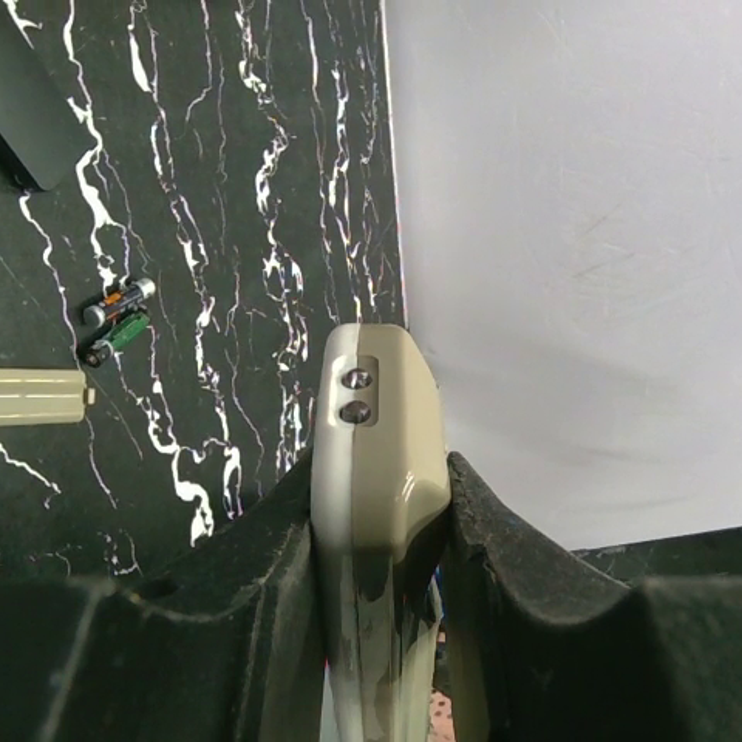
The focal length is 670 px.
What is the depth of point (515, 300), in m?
0.751
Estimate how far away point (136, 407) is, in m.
0.356
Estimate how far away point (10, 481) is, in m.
0.285
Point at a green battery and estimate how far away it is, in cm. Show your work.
Pixel: (132, 325)
Endpoints: (86, 363), (146, 314)
Apparent span = sqrt((146 - 86)**2 + (363 - 314)**2) = 77 px
True span ~ 3.9 cm
Depth = focal length * true span / apparent span = 670 * 3.9 / 77 = 33.9 cm
